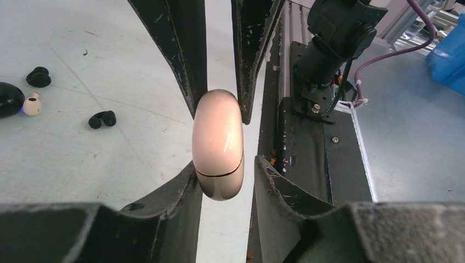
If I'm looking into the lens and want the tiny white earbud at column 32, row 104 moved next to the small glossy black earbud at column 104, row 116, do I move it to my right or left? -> left
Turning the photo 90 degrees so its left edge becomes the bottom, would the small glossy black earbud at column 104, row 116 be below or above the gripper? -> below
